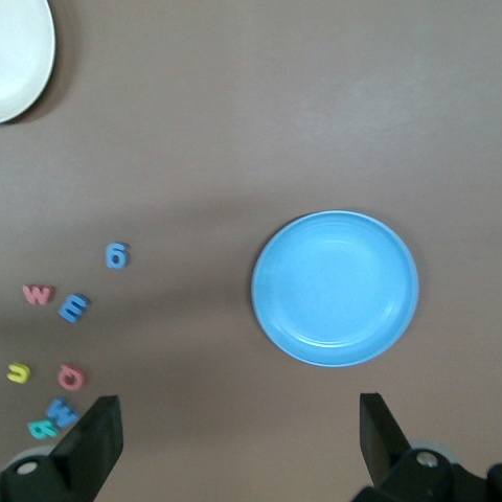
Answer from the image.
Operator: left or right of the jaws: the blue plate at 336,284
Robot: right
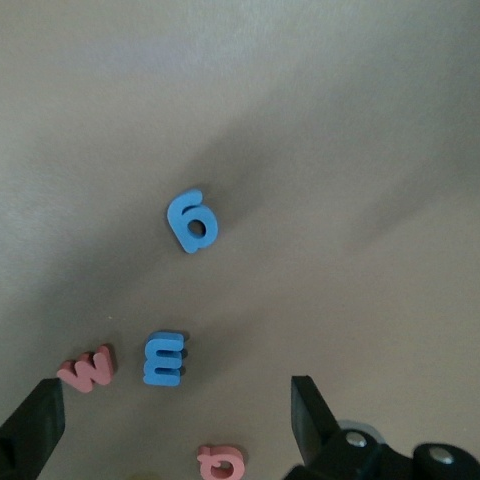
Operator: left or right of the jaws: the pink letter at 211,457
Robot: right
